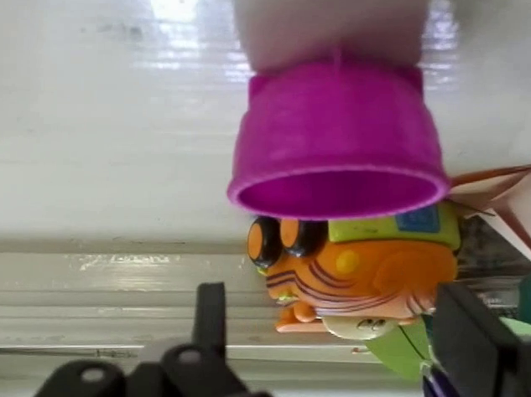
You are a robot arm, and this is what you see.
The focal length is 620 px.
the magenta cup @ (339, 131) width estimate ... 5.0 cm
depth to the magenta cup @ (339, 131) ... 14.3 cm
